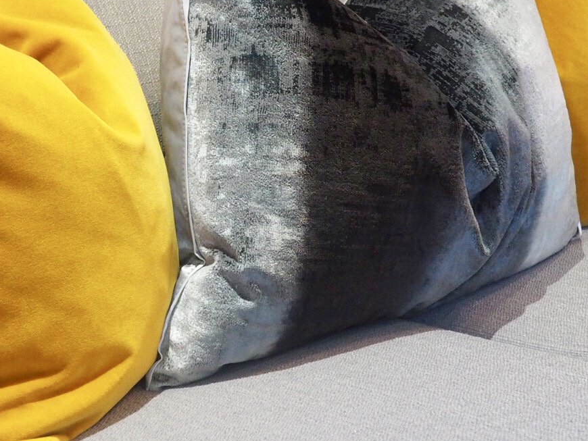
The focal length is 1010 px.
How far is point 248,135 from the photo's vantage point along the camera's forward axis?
98cm

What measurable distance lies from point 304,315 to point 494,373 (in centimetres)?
19

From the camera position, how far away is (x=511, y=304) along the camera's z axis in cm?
124

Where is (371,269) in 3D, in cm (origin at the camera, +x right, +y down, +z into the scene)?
(8, 5, 105)

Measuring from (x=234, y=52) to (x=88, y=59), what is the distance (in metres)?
0.14

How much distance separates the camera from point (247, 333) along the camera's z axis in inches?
38.9

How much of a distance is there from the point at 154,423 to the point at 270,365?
17 cm

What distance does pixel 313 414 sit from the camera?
0.93m

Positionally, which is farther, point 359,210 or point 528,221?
point 528,221

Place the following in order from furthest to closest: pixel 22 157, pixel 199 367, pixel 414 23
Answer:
pixel 414 23, pixel 199 367, pixel 22 157

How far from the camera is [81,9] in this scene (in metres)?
1.03

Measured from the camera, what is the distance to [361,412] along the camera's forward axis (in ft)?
3.07

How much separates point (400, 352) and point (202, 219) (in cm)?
27

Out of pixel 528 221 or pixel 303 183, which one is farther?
pixel 528 221

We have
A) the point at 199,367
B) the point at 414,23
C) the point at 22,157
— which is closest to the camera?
the point at 22,157

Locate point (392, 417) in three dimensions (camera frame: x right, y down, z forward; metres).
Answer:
(0.09, 0.18, 0.92)

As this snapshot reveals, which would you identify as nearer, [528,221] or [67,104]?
[67,104]

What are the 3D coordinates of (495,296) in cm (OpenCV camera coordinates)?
(24, 9, 127)

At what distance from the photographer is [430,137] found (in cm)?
108

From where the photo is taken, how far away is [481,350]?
1.08 m

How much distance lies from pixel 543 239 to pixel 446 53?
280 mm

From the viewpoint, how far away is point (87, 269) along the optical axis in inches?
33.6

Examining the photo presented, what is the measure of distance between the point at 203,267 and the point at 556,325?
17.0 inches
